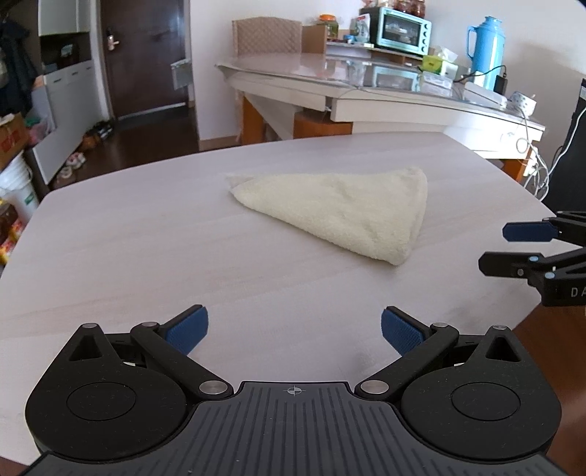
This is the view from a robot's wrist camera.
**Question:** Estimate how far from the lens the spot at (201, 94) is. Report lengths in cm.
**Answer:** Depth: 156.1 cm.

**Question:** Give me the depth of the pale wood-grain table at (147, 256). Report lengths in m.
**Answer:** I'd estimate 0.218 m.

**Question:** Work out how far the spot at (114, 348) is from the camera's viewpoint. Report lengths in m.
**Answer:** Close to 0.077 m.

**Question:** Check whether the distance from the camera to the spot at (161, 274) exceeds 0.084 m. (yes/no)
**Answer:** yes

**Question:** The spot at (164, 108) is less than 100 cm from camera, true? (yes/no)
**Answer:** no

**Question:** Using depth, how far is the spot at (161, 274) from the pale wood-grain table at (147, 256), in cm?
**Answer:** About 3.0 cm.

